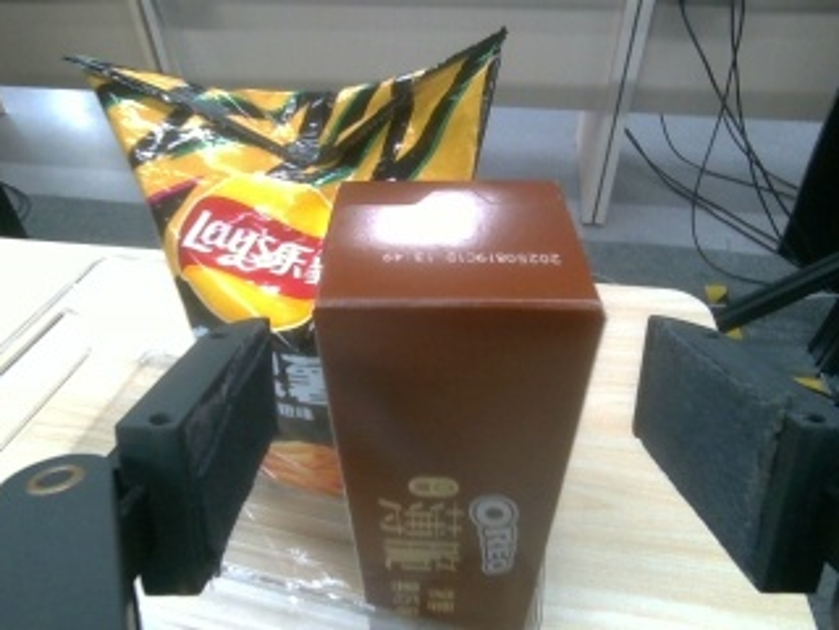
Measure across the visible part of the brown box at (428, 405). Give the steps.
True size ≈ 5.1 cm
Endpoints: (331, 405), (580, 405)
Size in pixels = 580 - 331 = 249 px
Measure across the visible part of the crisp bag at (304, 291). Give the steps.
True size ≈ 15.7 cm
Endpoints: (291, 94), (318, 489)
Size in pixels = √((318 - 291)² + (489 - 94)²) = 396 px
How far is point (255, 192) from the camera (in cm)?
19.5
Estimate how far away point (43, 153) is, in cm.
201.9
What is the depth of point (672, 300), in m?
0.394
